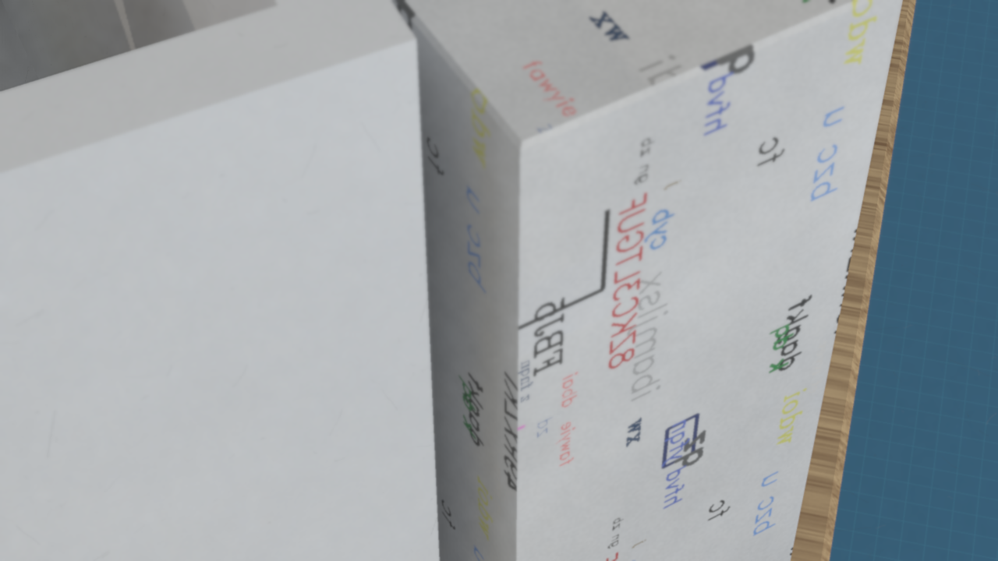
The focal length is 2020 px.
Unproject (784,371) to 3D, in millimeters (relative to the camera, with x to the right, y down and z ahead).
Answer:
(51, 16, 359)

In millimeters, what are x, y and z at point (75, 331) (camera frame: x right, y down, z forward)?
(-58, 7, 274)

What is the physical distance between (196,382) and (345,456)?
0.126ft

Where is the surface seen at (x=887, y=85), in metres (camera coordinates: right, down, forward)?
(0.110, -0.055, 0.573)

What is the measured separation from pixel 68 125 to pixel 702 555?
183 mm

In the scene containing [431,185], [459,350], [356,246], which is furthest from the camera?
[459,350]

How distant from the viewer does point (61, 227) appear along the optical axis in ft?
0.851

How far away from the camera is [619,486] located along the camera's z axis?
356 millimetres

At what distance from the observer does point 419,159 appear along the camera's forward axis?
0.921 feet

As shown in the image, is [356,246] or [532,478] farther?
[532,478]

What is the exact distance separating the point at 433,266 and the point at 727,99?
0.062 m

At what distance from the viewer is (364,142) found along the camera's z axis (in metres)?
0.273

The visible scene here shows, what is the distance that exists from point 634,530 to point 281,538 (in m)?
0.072

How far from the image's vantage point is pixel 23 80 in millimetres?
570

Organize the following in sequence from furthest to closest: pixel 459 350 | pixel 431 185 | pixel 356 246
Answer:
pixel 459 350 > pixel 431 185 > pixel 356 246

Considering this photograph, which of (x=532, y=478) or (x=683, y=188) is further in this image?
(x=532, y=478)

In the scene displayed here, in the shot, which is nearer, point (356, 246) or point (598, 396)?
point (356, 246)

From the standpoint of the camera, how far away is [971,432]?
128.3cm

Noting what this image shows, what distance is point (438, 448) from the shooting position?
14.56 inches

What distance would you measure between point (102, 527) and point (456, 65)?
0.090m

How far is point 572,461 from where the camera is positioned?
1.119 ft

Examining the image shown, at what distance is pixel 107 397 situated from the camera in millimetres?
287

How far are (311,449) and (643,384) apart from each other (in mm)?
57
